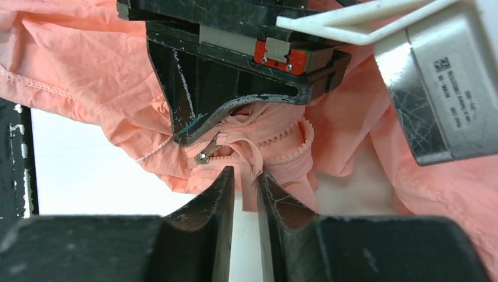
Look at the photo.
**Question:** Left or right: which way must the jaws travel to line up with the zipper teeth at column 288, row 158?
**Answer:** Right

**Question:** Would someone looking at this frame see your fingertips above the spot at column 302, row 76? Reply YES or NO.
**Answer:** NO

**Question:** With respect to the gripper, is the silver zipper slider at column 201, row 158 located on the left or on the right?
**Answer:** Left

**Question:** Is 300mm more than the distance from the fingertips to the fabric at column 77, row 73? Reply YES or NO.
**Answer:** YES

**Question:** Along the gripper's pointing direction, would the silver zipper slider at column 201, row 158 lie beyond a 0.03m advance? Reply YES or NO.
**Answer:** NO

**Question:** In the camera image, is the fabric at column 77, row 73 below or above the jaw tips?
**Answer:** Above

